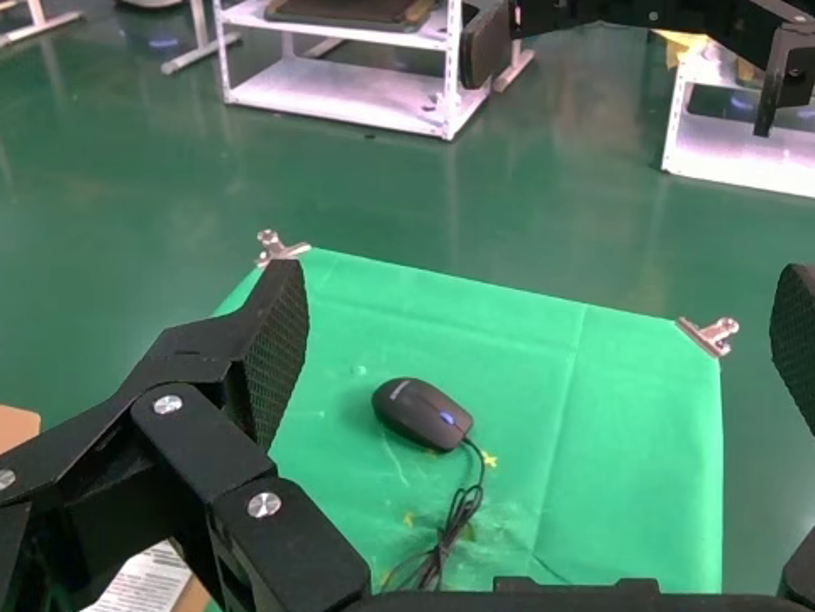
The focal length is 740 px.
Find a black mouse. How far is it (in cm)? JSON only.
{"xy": [415, 409], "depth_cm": 70.5}
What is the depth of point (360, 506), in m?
0.657
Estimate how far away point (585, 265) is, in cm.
210.1
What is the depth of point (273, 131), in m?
2.703
